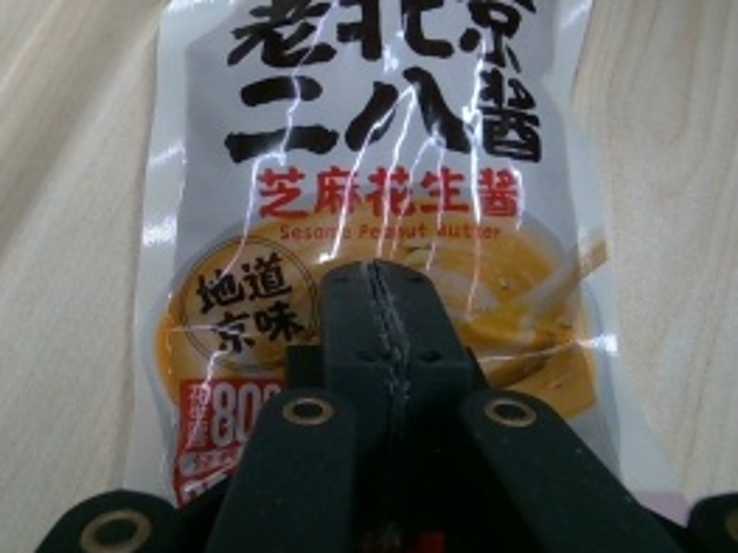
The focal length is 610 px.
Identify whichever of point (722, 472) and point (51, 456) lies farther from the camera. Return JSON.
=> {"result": "point (722, 472)"}
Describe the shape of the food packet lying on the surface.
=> It is a flat, roughly rectangular packet.
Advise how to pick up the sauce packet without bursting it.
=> Grip gently, avoid squeezing hard
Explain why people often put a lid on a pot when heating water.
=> A lid traps heat and steam, so the water boils faster.
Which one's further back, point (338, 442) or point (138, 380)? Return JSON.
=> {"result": "point (138, 380)"}
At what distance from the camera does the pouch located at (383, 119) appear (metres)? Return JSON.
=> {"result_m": 0.107}
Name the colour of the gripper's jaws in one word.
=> Black
